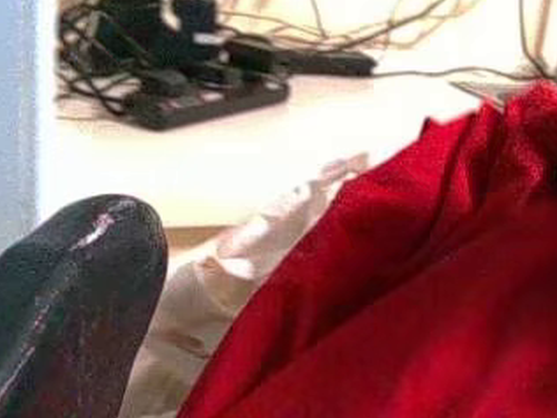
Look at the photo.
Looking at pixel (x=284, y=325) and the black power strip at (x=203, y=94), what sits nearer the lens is pixel (x=284, y=325).
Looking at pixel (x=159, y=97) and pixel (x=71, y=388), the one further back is pixel (x=159, y=97).
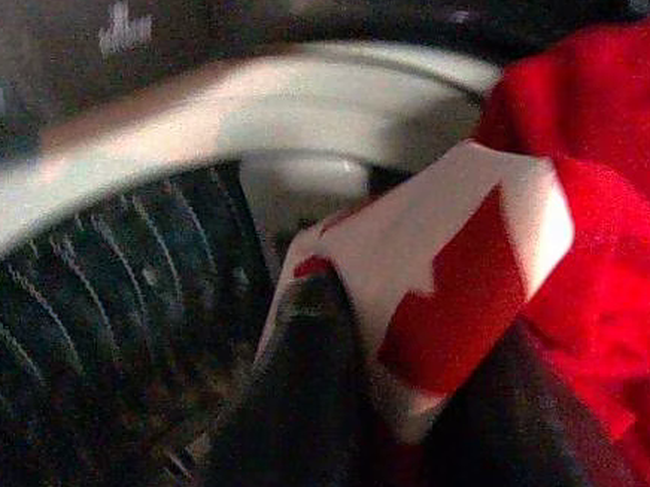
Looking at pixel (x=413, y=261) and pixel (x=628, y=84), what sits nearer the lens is pixel (x=413, y=261).
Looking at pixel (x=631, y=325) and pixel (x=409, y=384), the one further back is pixel (x=631, y=325).
